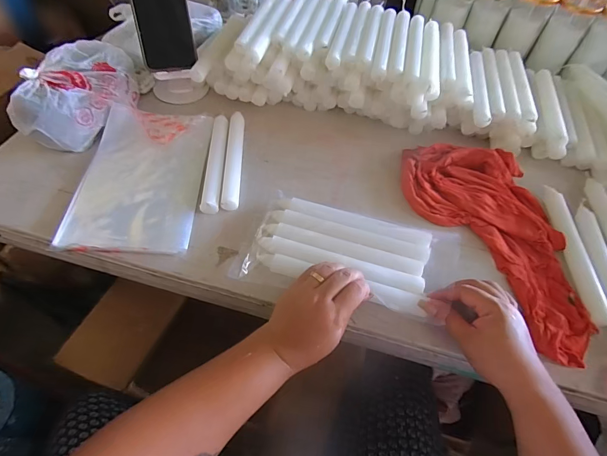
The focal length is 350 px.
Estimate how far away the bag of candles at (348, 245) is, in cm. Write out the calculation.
Edges: (254, 233), (425, 273)
Physical span ≈ 21.2 cm
Apparent span = √((425 − 254)² + (273 − 233)²) = 176 px
Distance = focal length × physical span ÷ apparent span = 350 × 21.2 ÷ 176 = 42.2 cm
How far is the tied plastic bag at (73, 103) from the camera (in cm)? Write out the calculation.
Edges: (10, 96), (139, 95)
Physical span ≈ 19.3 cm
Apparent span = √((139 − 10)² + (96 − 95)²) = 129 px
Distance = focal length × physical span ÷ apparent span = 350 × 19.3 ÷ 129 = 52.4 cm
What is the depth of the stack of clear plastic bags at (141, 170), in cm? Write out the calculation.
Edges: (136, 108), (107, 251)
Physical span ≈ 20.1 cm
Apparent span = √((136 − 107)² + (251 − 108)²) = 146 px
Distance = focal length × physical span ÷ apparent span = 350 × 20.1 ÷ 146 = 48.2 cm
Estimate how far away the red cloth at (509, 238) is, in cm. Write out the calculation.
Edges: (402, 154), (584, 362)
Physical span ≈ 36.1 cm
Apparent span = √((584 − 402)² + (362 − 154)²) = 276 px
Distance = focal length × physical span ÷ apparent span = 350 × 36.1 ÷ 276 = 45.8 cm
